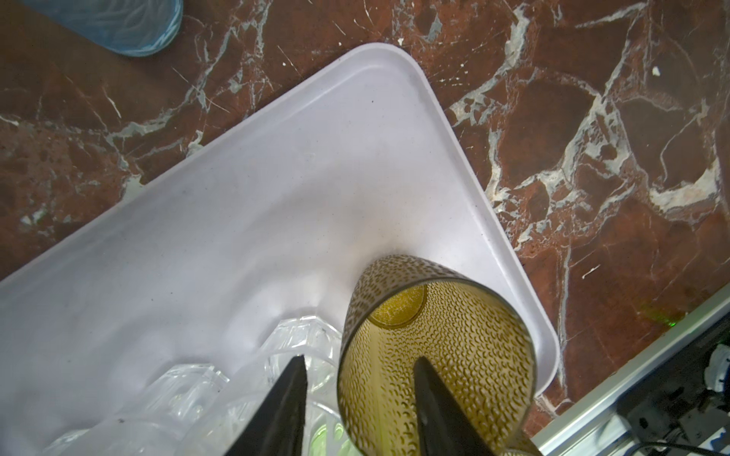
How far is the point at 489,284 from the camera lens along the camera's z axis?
19.9cm

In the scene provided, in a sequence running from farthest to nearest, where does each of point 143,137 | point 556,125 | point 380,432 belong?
point 556,125 → point 143,137 → point 380,432

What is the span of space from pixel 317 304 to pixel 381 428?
94 mm

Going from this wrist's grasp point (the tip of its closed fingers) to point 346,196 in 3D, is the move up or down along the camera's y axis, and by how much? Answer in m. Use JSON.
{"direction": "up", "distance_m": 0.071}

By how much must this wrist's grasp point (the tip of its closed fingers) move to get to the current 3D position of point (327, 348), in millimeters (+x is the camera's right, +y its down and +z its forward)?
(-27, 35, 98)

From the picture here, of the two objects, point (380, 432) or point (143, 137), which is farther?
point (143, 137)

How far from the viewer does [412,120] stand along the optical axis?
0.18 m

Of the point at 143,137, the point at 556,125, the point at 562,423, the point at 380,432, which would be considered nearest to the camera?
the point at 380,432

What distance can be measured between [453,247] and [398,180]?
63 mm

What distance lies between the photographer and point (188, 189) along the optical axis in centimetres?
17.5

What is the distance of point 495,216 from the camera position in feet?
0.59

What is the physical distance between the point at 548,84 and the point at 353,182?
161 millimetres

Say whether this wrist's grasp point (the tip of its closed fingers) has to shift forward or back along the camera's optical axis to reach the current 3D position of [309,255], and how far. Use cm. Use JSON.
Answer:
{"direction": "forward", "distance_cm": 9.2}

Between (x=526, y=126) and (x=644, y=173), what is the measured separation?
0.346 feet

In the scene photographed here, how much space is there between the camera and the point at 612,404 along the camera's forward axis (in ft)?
0.72

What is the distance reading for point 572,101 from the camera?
19.3cm

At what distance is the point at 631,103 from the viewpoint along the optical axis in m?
0.20

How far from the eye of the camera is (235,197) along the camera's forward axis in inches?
6.99

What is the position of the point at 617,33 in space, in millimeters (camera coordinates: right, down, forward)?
(189, -135, 191)

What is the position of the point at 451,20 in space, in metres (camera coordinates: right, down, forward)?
(0.062, -0.136, 0.181)

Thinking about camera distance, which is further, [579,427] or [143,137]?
[579,427]

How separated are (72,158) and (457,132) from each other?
26.4 centimetres

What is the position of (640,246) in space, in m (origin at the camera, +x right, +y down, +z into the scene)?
(0.226, 0.015, 0.208)

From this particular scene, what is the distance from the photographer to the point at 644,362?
0.22 m

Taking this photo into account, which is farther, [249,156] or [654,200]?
[654,200]

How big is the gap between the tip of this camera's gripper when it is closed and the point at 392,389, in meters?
0.05

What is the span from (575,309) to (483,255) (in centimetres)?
9.4
